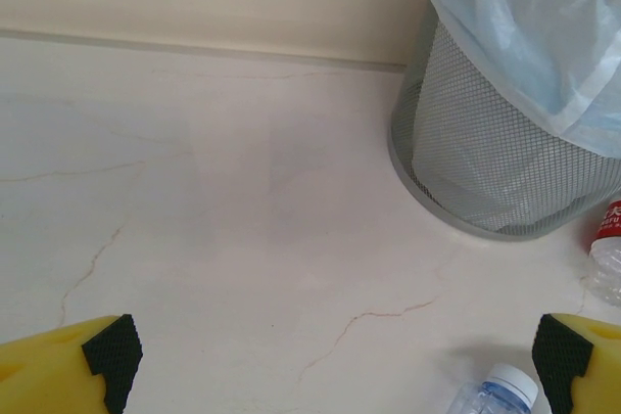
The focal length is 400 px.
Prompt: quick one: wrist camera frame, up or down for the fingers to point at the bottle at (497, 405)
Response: Camera frame says down.

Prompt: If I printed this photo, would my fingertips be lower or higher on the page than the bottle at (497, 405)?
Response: The fingertips are higher in the photo.

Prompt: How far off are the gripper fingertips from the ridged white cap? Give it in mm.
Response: About 242 millimeters.

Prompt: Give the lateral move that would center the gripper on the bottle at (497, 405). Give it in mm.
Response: I'd say 121 millimeters to the right.

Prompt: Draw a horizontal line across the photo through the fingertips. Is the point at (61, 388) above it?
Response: No.

